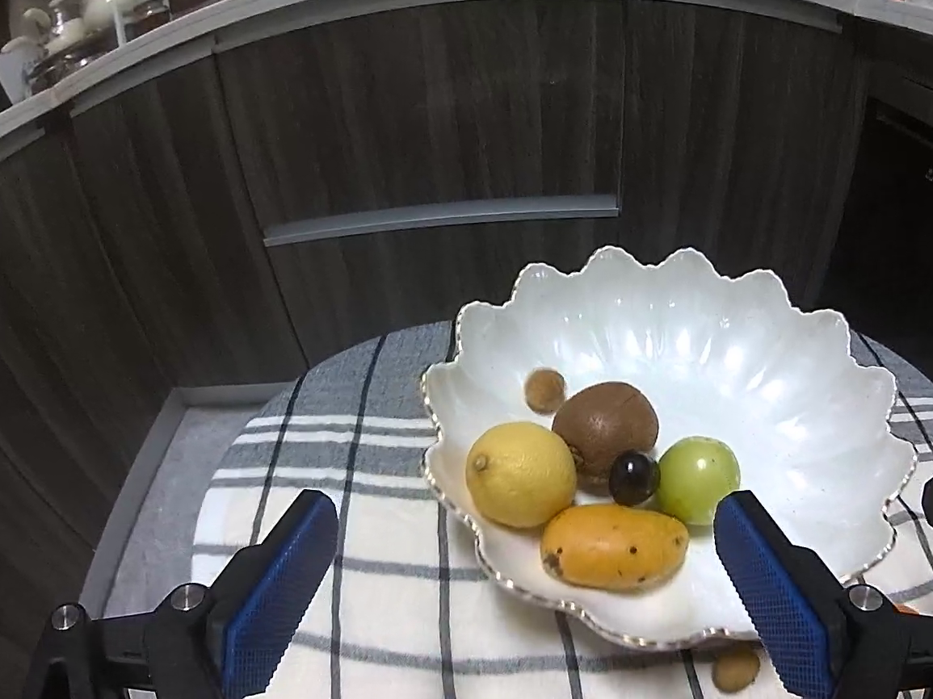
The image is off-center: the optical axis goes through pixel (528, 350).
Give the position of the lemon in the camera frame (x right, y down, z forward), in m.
-0.002, 0.052, 0.225
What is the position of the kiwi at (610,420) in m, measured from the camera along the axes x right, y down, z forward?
0.046, 0.034, 0.265
